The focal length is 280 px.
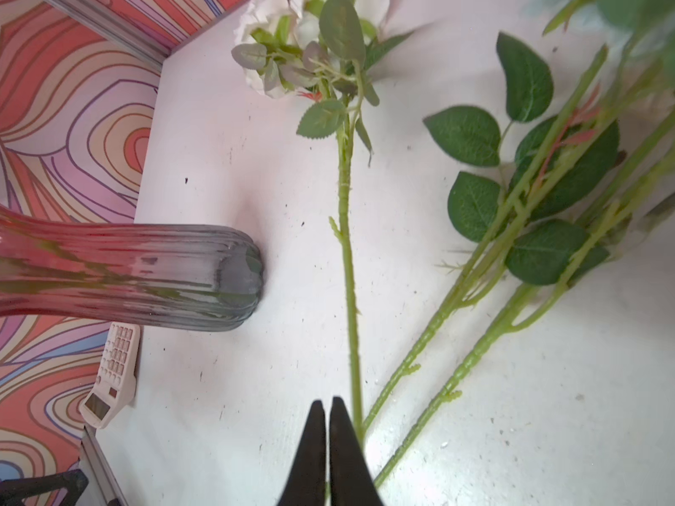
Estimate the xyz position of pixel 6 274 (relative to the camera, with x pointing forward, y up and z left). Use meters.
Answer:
(0.151, -0.011, 0.189)

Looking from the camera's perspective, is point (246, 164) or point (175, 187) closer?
point (246, 164)

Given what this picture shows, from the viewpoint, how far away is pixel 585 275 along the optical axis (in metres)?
0.149

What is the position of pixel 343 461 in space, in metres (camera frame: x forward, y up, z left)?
(0.067, -0.046, -0.001)

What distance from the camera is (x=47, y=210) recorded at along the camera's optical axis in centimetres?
48.4

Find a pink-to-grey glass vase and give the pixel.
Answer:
(109, 272)

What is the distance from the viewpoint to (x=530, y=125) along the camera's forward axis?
172mm

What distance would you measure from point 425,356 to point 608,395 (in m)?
0.087

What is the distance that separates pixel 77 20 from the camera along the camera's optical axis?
0.484m

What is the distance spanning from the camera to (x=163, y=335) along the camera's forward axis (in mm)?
408

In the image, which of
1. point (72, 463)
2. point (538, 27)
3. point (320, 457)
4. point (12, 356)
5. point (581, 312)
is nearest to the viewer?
point (320, 457)

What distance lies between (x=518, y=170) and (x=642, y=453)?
0.427 ft

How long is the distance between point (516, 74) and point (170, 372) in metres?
0.464

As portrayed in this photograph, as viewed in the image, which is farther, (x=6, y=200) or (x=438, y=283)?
(x=6, y=200)

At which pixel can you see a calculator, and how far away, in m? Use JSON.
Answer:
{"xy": [114, 372], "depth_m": 0.443}

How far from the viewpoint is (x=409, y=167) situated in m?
0.214

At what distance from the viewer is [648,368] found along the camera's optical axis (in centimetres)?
13.5

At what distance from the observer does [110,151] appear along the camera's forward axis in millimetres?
546

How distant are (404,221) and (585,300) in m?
0.107
